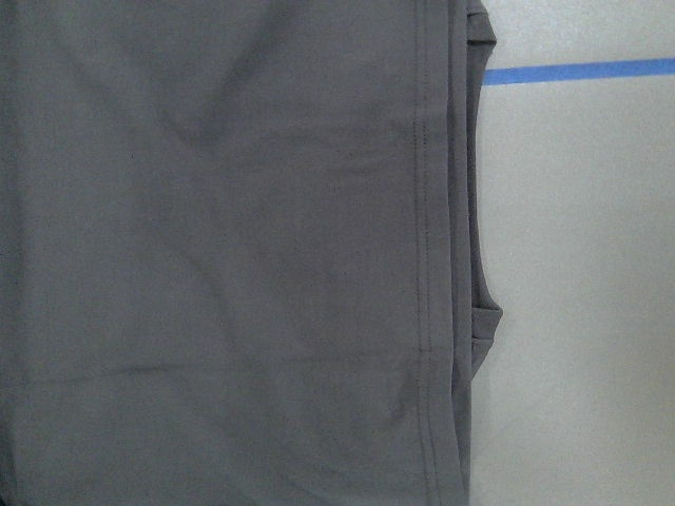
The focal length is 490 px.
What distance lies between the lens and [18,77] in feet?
1.141

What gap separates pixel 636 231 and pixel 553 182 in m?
0.056

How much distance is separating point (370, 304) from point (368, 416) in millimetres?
70

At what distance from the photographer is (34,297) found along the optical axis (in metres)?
0.343

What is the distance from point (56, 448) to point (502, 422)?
0.299m

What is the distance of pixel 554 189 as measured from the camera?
299 millimetres

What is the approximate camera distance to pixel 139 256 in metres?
0.331

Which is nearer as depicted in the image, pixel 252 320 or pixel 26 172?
pixel 252 320

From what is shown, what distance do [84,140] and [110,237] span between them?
0.232 feet

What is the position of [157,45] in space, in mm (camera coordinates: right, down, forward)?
(-125, -142, 335)

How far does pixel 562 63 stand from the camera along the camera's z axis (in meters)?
0.301

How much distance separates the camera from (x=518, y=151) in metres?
0.303

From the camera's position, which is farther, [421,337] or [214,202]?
[214,202]

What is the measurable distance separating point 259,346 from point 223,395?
0.134ft

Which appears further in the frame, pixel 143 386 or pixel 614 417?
pixel 143 386

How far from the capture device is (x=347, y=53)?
318 millimetres

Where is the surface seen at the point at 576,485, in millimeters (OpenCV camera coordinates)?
(142, 140, 291)

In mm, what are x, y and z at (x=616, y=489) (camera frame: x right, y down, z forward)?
(165, 142, 288)

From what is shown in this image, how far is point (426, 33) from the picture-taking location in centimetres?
31.1

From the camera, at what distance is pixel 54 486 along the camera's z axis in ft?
1.093

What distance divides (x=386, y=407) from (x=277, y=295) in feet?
0.322
